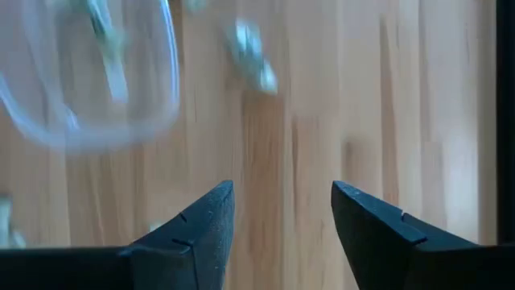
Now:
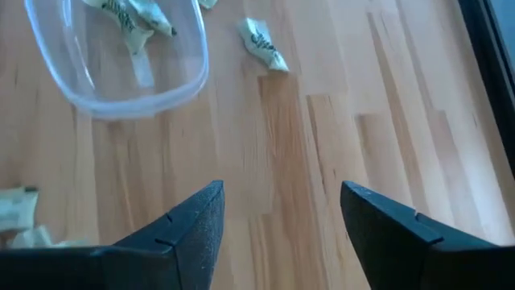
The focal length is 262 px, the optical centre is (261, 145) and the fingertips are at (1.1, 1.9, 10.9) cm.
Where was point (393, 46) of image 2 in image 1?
[401, 64]
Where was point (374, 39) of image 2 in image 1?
[382, 53]
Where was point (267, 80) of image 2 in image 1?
[251, 97]
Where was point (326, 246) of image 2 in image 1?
[288, 264]
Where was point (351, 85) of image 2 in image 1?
[343, 107]
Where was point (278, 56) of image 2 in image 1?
[266, 71]
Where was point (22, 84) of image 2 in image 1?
out of view
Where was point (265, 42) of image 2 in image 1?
[253, 55]
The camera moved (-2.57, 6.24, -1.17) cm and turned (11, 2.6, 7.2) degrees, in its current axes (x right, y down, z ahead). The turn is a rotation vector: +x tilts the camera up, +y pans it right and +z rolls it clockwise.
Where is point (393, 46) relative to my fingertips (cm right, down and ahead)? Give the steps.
Match in image 1: (401, 64)
Lens distortion: small
Corrected for the turn = (401, 64) rotated by (-11, -2.6, -7.2) degrees = (373, 103)
Parallax in y = 103 - 46 = 57 px
Pixels from centre = 103 - 145 = -42 px
Depth = (focal length * move down - pixels from centre * move ahead) / parallax = (262 * 6.24 - (-42) * (-1.17)) / 57 = (1634.88 - 49.14) / 57 = 1585.74 / 57 = 27.8 cm
Right of the camera ~ 14.2 cm
Down from the camera ~ -10.6 cm
From the fingertips = (right, down, depth) - fingertips = (14.2, -10.6, 27.8) - (1.1, 1.9, 10.9) = (13.1, -12.5, 16.9) cm
Between the fingers? no
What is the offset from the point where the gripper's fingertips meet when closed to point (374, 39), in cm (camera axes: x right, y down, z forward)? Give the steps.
Match in image 1: (382, 53)
Lens distortion: small
Corrected for the turn = (382, 53) rotated by (-11, -2.6, -7.2) degrees = (354, 95)
Parallax in y = 95 - 39 = 56 px
Pixels from centre = 95 - 145 = -50 px
Depth = (focal length * move down - pixels from centre * move ahead) / parallax = (262 * 6.24 - (-50) * (-1.17)) / 56 = (1634.88 - 58.5) / 56 = 1576.38 / 56 = 28.1 cm
Right of the camera ~ 12.2 cm
Down from the camera ~ -11.5 cm
From the fingertips = (right, down, depth) - fingertips = (12.2, -11.5, 28.1) - (1.1, 1.9, 10.9) = (11.1, -13.4, 17.2) cm
Between the fingers? no
